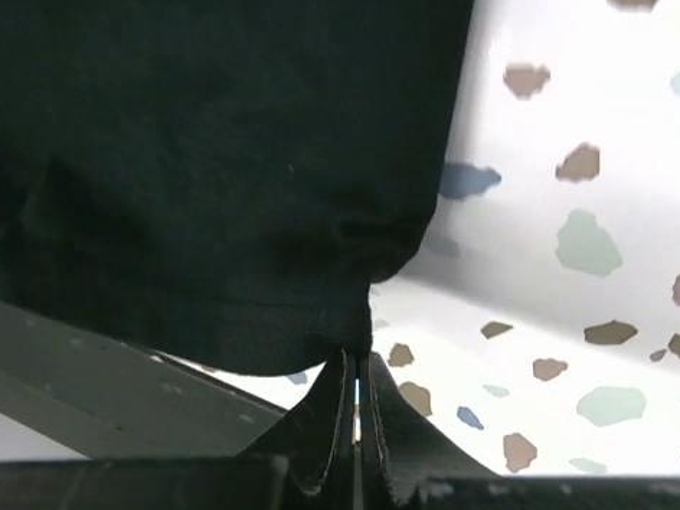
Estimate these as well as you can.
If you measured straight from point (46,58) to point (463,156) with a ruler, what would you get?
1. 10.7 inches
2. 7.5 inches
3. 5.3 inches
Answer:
3. 5.3 inches
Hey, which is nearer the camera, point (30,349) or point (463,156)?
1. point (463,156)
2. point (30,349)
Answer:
1. point (463,156)
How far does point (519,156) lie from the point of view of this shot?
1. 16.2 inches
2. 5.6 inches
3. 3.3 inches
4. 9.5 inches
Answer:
2. 5.6 inches
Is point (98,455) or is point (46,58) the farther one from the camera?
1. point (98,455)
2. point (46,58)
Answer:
1. point (98,455)
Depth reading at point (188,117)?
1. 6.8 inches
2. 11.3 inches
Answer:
1. 6.8 inches
